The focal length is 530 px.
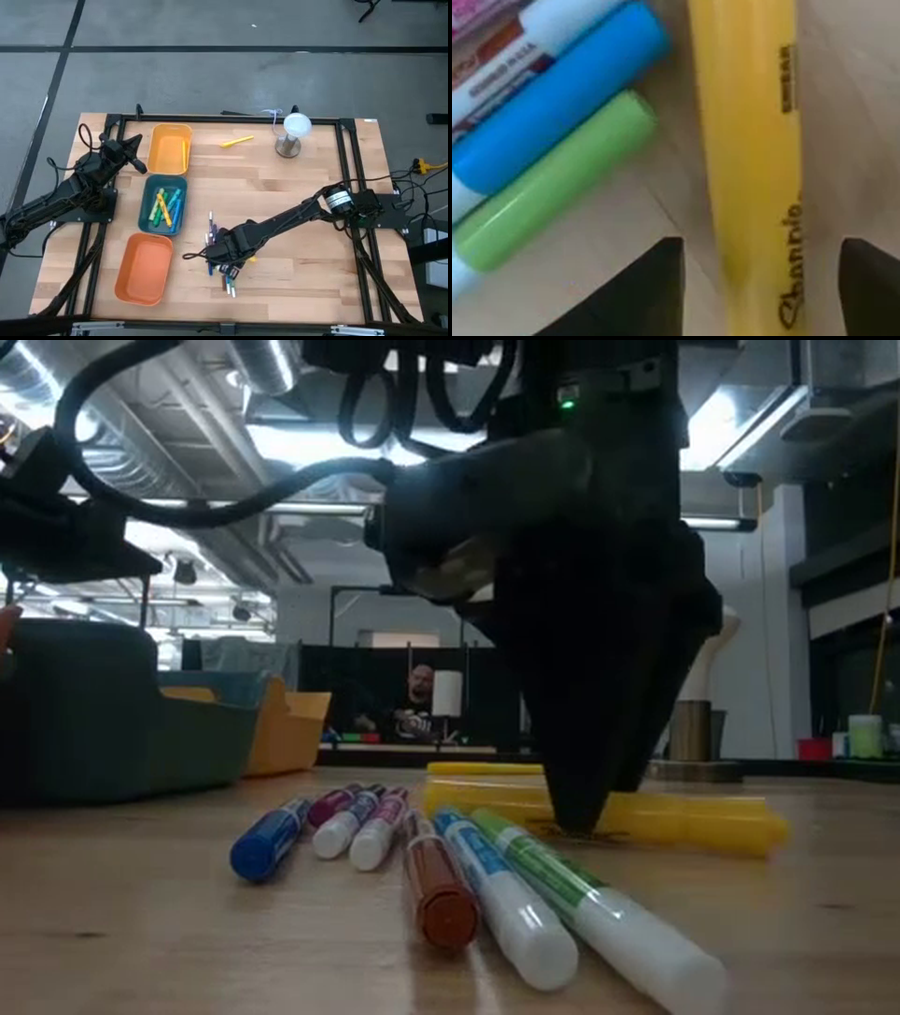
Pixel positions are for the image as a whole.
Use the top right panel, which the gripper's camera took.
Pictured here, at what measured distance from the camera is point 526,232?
0.392 feet

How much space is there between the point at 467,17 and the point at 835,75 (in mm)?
77

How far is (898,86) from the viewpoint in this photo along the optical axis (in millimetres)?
115

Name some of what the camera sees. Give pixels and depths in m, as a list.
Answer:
- yellow marker [751,169]: 0.094 m

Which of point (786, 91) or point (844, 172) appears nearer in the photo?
point (786, 91)

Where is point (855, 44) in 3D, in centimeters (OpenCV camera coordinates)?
(3.9, -2.7, 11.3)

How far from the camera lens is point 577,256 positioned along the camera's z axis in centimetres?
13.1

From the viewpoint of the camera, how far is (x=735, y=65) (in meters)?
0.090

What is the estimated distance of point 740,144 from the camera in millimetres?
94

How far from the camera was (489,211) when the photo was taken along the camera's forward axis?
0.117 m

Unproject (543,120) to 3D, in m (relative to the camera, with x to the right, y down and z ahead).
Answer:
(-0.027, -0.009, 0.110)

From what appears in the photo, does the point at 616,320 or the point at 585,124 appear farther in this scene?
the point at 585,124

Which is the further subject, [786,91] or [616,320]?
[786,91]

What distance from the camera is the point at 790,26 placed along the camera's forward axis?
91 mm

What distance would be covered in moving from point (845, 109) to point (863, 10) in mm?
21

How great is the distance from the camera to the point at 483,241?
0.390 ft

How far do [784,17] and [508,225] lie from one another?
0.239 ft

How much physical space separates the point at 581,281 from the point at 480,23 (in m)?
0.063
